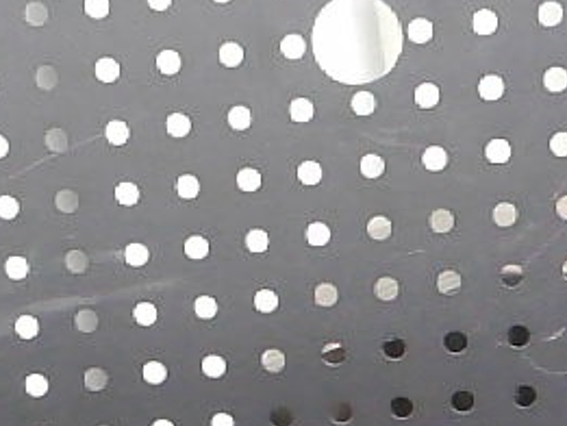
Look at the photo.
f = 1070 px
The spot at pixel <515, 92> sits 26.1 cm from the camera.
The spot at pixel <218, 51> has a depth from the camera of 27.0 cm.
From where the picture was taken, the spot at pixel <250, 272> is about 27.5 cm away.
Relative to the camera, the spot at pixel <337, 277> sits at a depth of 27.2 cm.
In camera coordinates, the spot at pixel <385, 42> has a depth of 26.4 cm.
The estimated depth of the spot at pixel <407, 322> from the camera is 27.0 cm.
Relative to the camera, the spot at pixel <366, 5> sits at a depth of 26.4 cm.
As the crow flies, the spot at pixel <407, 322> to the spot at pixel <515, 92> is 6.4 cm.
